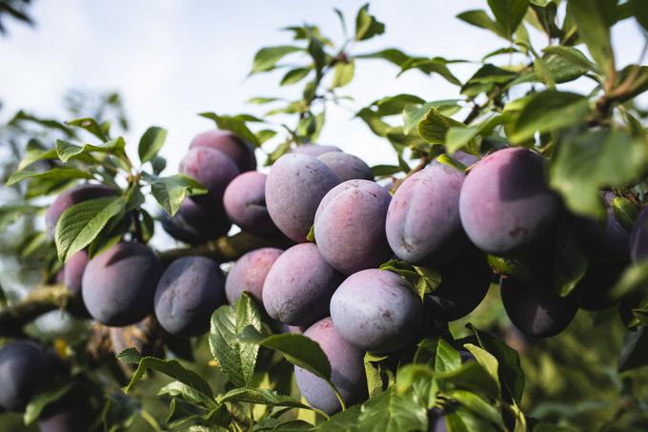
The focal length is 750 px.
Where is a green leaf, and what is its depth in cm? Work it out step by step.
Pixel: (261, 398)
Edges: (218, 398), (317, 410)
Size in pixels = √((317 − 218)² + (410 − 398)²) = 100 px
Physical size ≈ 4.6 cm
Depth = focal length × physical size ÷ size in pixels = 750 × 4.6 ÷ 100 = 34.5 cm
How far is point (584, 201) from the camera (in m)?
0.243
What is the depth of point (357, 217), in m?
0.345
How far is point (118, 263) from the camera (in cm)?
45.6
